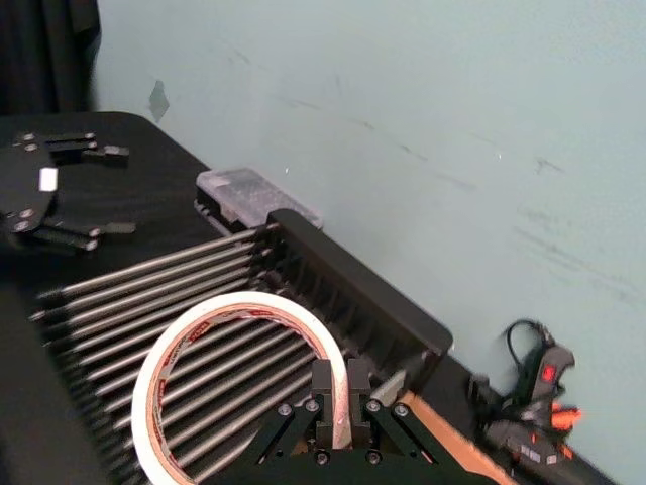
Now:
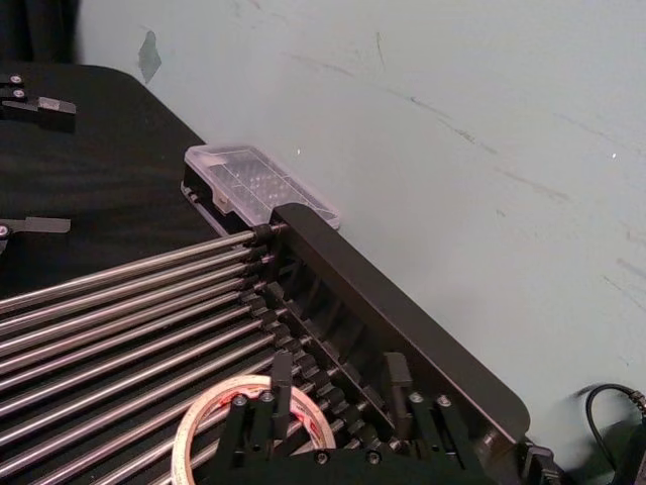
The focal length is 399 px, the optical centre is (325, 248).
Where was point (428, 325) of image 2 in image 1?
[383, 285]
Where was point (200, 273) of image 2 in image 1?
[217, 262]
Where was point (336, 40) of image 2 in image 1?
[308, 84]
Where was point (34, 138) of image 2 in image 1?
[76, 175]
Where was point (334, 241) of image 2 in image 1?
[315, 233]
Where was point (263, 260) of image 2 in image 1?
[264, 252]
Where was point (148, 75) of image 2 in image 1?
[158, 116]
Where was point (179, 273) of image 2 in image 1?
[203, 262]
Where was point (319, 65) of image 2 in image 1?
[297, 102]
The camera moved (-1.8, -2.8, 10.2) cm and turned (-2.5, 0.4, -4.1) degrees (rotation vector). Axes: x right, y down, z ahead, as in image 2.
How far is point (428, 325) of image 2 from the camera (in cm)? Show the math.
Match in image 1: (383, 285)
Lens distortion: small
Without the rotation = (383, 285) rotated by (2.5, -0.4, 4.1) degrees = (378, 271)
Disparity in y = 271 − 325 = -54 px
Pixels from centre = 271 − 248 = 23 px
Depth = (focal length × move down − pixels from centre × move ahead) ÷ disparity = (399 × (-2.8) − 23 × 10.2) ÷ (-54) = (-1117.2 − 234.6) ÷ (-54) = -1351.8 ÷ (-54) = 25.0 cm
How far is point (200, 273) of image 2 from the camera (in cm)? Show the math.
Match in image 1: (217, 262)
Lens distortion: small
Without the rotation = (217, 262) rotated by (2.5, -0.4, 4.1) degrees = (214, 237)
Disparity in y = 237 − 273 = -36 px
Pixels from centre = 237 − 248 = -11 px
Depth = (focal length × move down − pixels from centre × move ahead) ÷ disparity = (399 × (-2.8) − (-11) × 10.2) ÷ (-36) = (-1117.2 − (-112.2)) ÷ (-36) = -1005 ÷ (-36) = 27.9 cm
